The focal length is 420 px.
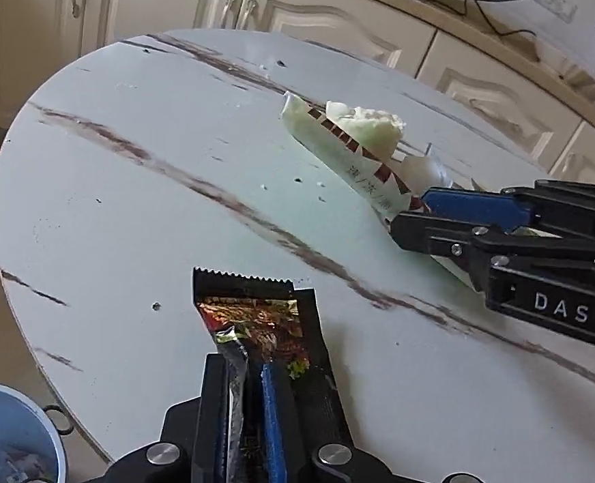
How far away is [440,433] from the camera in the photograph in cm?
17.2

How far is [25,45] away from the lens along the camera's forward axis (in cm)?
102.8

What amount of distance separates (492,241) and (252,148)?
6.96 inches

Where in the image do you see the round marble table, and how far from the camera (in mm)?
[138, 195], 221 mm

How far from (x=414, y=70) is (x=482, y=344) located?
837 millimetres

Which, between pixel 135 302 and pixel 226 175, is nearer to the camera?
pixel 135 302

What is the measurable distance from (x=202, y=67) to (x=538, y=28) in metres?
1.42

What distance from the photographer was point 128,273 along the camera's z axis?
178 mm

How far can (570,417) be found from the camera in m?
0.21

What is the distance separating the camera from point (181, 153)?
0.870ft

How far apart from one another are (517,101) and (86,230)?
3.292 ft

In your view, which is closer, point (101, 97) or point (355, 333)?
point (355, 333)

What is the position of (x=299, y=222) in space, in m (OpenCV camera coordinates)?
(0.001, -0.011, 0.248)

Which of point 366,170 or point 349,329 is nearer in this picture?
point 349,329

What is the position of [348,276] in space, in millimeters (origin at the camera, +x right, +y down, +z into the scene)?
(27, 18, 228)

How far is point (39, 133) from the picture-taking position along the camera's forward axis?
0.24m

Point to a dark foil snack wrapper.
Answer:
(254, 318)

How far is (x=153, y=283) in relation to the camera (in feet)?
0.59

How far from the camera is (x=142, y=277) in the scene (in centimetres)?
18.0
